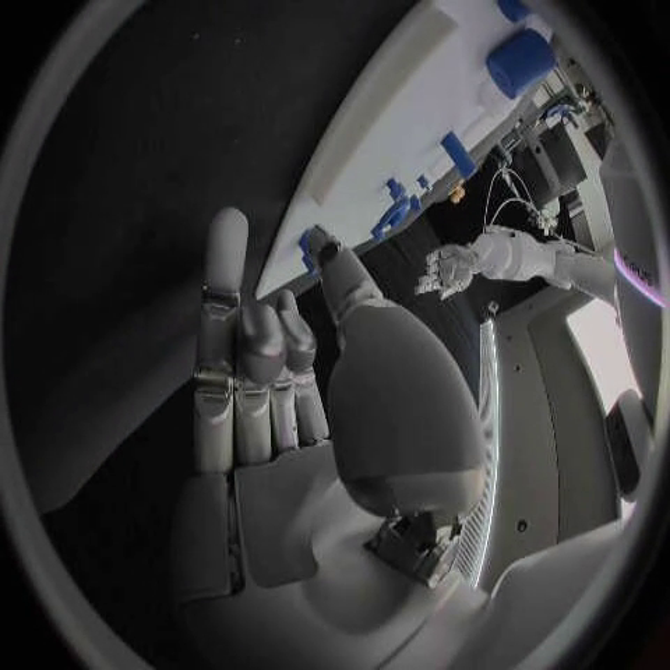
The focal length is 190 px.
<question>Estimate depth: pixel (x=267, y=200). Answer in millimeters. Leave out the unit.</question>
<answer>92</answer>
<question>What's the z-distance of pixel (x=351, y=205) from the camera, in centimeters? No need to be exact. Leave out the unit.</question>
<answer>14</answer>
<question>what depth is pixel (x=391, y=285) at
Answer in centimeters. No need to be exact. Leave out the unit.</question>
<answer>129</answer>
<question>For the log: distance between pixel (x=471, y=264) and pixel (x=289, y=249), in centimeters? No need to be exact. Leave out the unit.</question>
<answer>42</answer>
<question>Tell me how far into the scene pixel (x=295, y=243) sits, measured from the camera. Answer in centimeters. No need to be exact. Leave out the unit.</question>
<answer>14</answer>
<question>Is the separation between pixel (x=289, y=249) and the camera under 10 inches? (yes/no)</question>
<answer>Yes.</answer>
